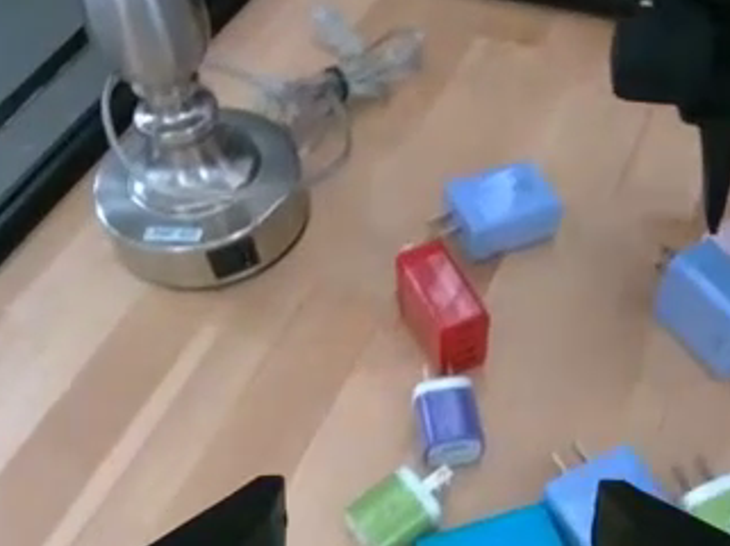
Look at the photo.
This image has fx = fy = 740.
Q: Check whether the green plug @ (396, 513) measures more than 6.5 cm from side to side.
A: No
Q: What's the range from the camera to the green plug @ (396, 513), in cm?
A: The green plug @ (396, 513) sits about 32.4 cm away.
